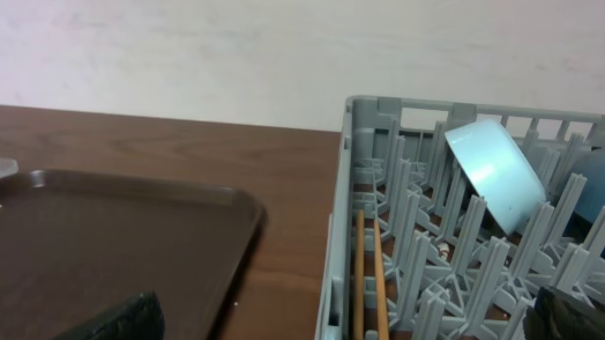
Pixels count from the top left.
**What's the approach-axis offset to the brown tray at 90,238 from the fingertips?
(1) 0.230 metres
(2) 0.741 metres
(3) 0.339 metres
(4) 0.502 metres**
1

**Find the left/right offset of the brown tray at 90,238 relative to the tips of the gripper.
(1) left: 0.241 metres
(2) right: 0.241 metres**
1

